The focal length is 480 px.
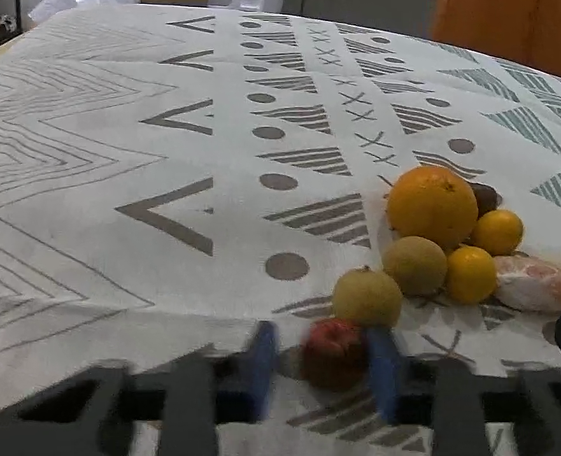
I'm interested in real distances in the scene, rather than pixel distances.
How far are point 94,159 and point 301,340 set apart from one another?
0.463 feet

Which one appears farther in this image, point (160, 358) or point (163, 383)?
point (160, 358)

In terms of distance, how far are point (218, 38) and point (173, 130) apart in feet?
0.500

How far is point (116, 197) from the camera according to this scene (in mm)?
211

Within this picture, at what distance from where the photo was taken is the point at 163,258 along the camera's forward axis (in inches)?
7.54

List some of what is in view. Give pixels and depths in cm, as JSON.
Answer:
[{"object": "tabletop", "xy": [76, 179], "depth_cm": 21.6}, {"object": "orange chair", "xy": [534, 1], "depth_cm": 66.7}]

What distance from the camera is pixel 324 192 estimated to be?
23.2cm

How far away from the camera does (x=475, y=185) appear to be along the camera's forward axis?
0.237 m

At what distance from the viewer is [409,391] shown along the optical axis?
0.095m

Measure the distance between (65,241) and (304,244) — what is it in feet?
0.345

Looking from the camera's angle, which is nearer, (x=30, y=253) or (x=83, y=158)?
(x=30, y=253)

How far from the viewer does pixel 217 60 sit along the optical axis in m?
0.338

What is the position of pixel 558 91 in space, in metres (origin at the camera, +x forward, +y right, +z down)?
(0.433, 0.297, -0.149)

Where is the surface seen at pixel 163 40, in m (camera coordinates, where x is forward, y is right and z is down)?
(0.356, -0.097, -0.151)

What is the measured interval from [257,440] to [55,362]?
0.075 metres

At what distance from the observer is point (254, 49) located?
364 millimetres

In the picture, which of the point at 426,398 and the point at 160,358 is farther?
the point at 160,358

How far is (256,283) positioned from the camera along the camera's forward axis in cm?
19.2
